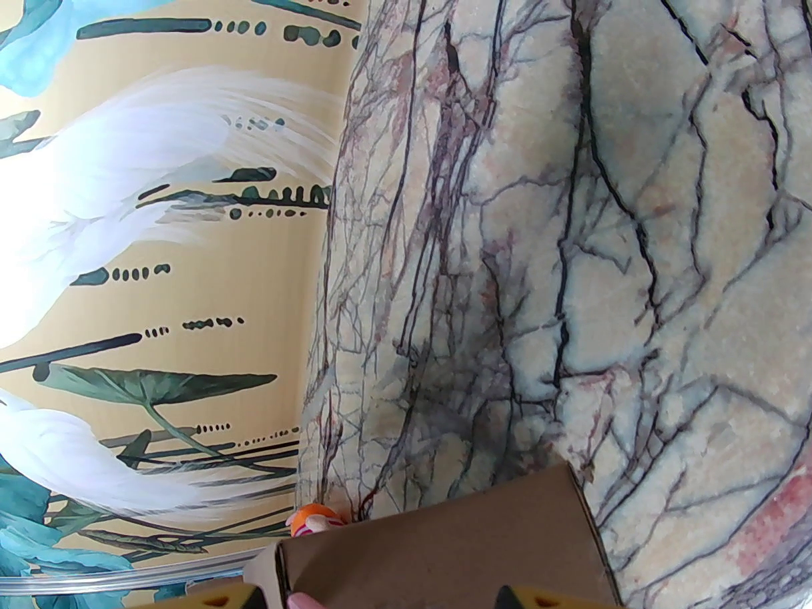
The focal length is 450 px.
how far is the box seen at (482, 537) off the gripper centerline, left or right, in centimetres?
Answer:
right by 4.5 cm
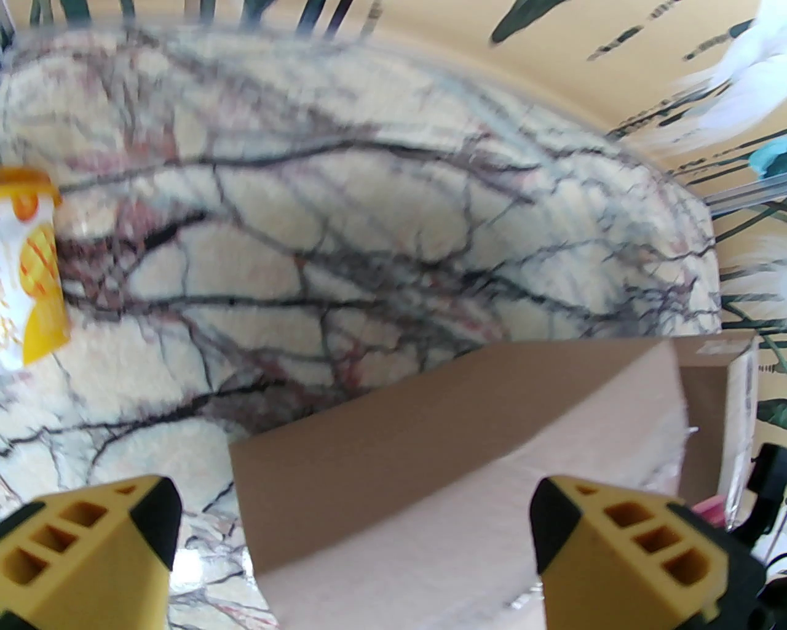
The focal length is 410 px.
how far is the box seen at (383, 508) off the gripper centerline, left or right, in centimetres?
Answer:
right by 1.6 cm
